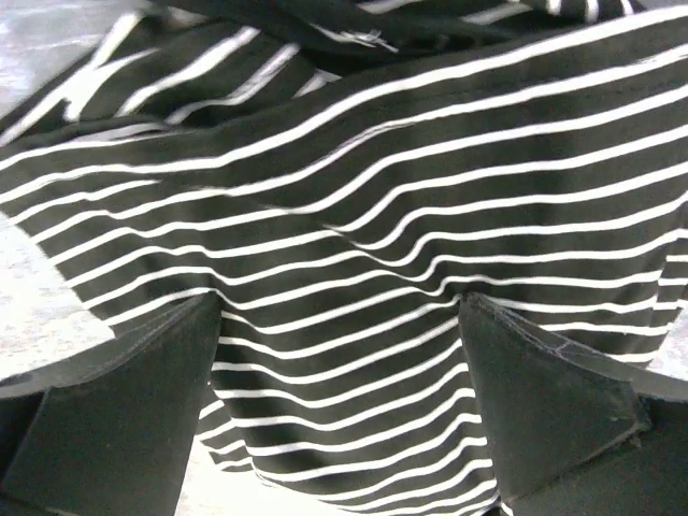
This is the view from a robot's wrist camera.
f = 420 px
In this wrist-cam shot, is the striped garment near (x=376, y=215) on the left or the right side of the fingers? Right.
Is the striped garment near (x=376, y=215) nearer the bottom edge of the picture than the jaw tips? No.
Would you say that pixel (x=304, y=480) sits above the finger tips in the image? No.
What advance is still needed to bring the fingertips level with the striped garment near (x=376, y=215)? Around 8 millimeters.
